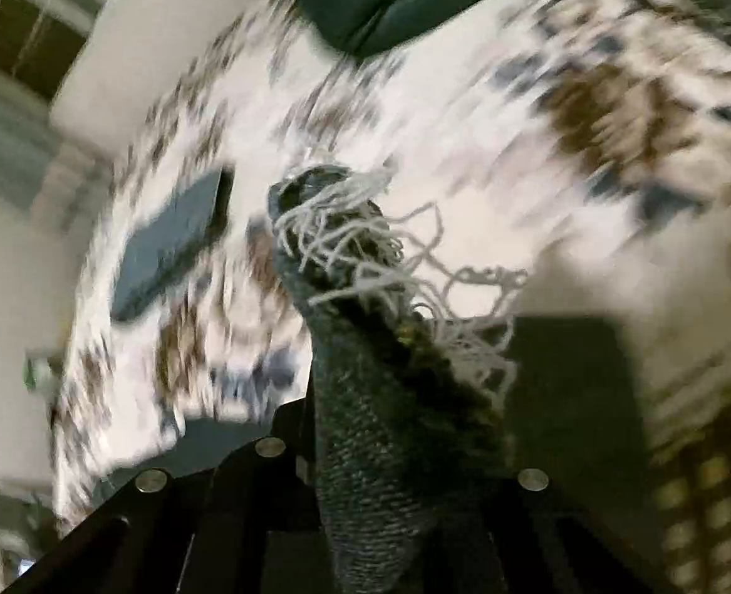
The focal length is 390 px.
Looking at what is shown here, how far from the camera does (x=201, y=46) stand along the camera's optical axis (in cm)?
165.5

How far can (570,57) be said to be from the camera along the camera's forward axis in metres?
0.346

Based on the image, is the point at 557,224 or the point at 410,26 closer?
the point at 557,224

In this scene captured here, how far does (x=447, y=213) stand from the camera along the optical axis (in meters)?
0.387

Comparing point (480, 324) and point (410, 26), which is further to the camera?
point (410, 26)

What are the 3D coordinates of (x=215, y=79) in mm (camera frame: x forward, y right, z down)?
(1158, -537, -782)

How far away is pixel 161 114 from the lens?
5.046 ft

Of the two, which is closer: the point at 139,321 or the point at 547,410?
the point at 547,410

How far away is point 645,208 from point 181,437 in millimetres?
648

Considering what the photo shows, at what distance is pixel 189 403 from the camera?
1.747 ft

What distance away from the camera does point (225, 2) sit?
1476 mm

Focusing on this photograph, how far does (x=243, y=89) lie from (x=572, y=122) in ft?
2.916

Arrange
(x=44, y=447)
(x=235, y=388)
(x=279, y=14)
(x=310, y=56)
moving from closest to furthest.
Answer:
(x=235, y=388)
(x=310, y=56)
(x=279, y=14)
(x=44, y=447)

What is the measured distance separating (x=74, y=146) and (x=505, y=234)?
2847 millimetres

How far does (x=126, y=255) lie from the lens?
0.857m

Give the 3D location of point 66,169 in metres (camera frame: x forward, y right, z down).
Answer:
(2.043, -2.142, -0.888)

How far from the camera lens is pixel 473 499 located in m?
0.067

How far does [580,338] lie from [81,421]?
1181mm

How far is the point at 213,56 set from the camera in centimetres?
136.7

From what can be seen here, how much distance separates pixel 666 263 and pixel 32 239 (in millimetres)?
3354

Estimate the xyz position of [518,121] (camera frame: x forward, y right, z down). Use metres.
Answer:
(0.367, 0.171, -0.188)

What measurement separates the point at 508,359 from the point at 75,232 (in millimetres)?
3316

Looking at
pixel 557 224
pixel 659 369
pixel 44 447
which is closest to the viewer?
pixel 659 369
